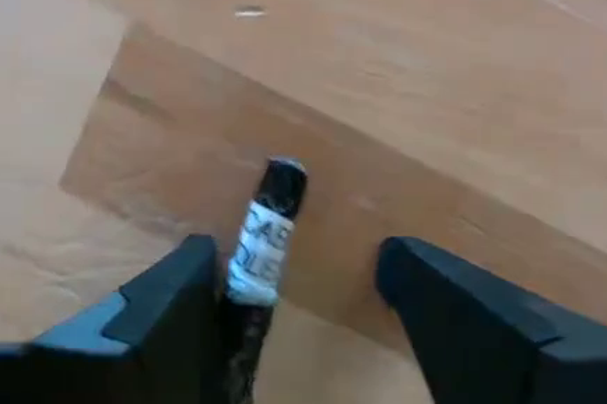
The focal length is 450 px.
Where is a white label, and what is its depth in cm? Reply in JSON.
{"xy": [256, 263], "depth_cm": 10.1}
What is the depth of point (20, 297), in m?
0.108
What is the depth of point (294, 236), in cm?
10.4
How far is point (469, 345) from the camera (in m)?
0.074
